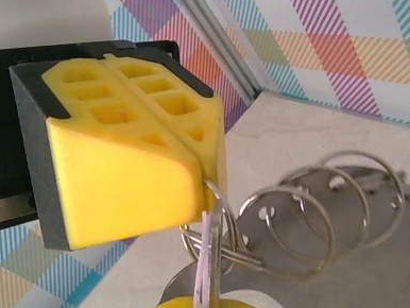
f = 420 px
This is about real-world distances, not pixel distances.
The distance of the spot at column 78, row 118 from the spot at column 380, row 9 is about 55.2 cm.
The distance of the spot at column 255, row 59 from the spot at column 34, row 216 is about 79.4 cm.
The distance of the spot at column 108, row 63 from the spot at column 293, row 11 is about 61.0 cm.
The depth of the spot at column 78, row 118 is 9.9 cm.
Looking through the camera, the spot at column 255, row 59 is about 90.0 cm away.
